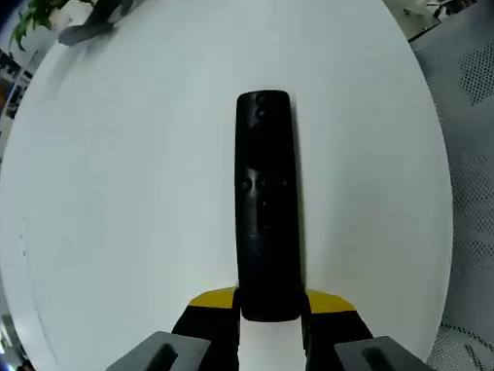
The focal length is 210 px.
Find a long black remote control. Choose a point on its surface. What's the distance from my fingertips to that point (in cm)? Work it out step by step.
Where the fingertips would meet: pixel (270, 267), depth ~ 12.4 cm
Long black remote control: pixel (266, 197), depth ~ 11.6 cm
Ahead = object depth - fingertip depth = 11.6 - 12.4 = -0.8 cm
Right of the fingertips ~ -0.2 cm
Down from the fingertips ~ -4.5 cm
Straight-line distance = sqrt(ahead**2 + right**2 + down**2) = sqrt((-0.8)**2 + (-0.2)**2 + (-4.5)**2) = 4.6 cm
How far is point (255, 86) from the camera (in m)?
0.149
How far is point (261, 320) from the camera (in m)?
0.103
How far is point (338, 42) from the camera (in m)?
0.156
